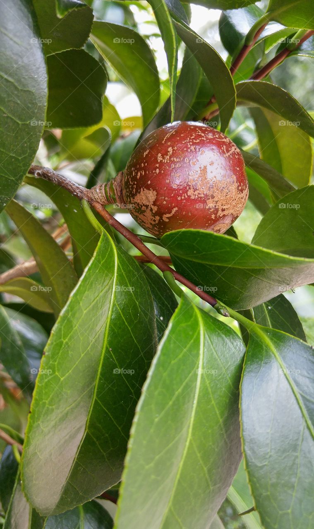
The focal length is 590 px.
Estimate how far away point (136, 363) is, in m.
0.183
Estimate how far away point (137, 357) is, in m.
0.183
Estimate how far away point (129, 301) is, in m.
0.185
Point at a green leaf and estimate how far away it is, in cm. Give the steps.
Location: (90, 384)
Opposite edges: (54, 513), (126, 253)
Apparent span = √((126 − 54)² + (513 − 253)²) = 270 px
Physical span ≈ 8.1 cm
Distance = focal length × physical span / apparent span = 590 × 8.1 / 270 = 17.7 cm
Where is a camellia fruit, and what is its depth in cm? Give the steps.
Location: (181, 180)
Opposite edges: (91, 190), (244, 172)
Apparent span = √((244 − 91)² + (190 − 172)²) = 154 px
Physical span ≈ 5.0 cm
Distance = focal length × physical span / apparent span = 590 × 5.0 / 154 = 19.2 cm
